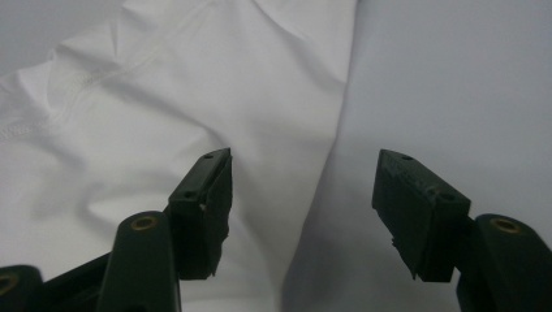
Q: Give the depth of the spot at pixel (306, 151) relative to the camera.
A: ~154 mm
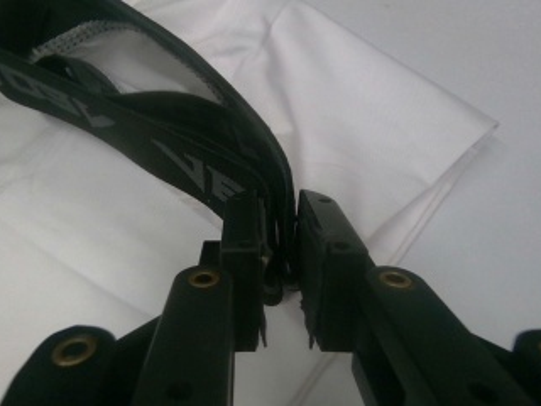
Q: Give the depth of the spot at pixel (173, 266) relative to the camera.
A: ~145 mm
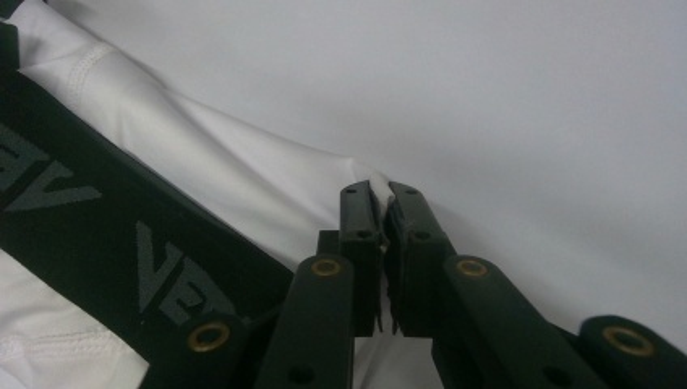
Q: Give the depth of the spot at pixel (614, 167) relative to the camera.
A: ~123 mm
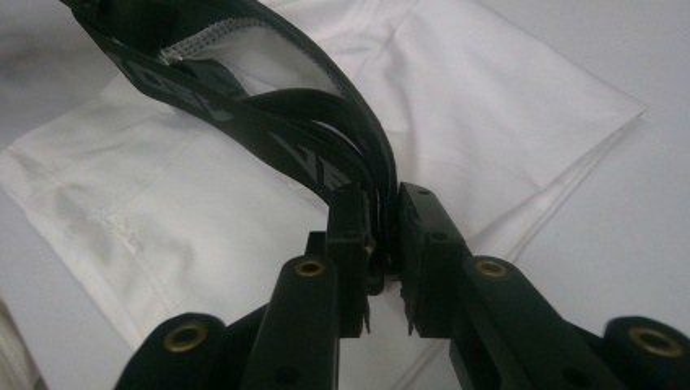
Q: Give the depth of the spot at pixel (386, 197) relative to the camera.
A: ~101 mm
